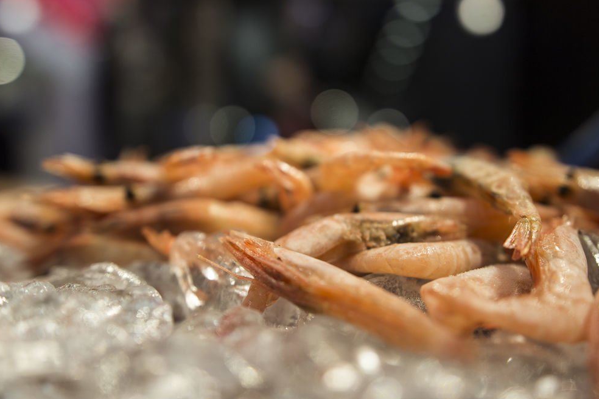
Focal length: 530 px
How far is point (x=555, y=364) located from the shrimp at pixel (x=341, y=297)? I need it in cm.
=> 5.3 cm.
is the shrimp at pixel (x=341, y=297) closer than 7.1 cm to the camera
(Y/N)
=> N.
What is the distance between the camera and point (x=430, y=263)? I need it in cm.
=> 14.8 cm.
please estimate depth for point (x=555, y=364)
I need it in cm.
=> 12.5 cm.
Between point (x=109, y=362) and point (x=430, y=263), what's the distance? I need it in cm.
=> 8.4 cm.
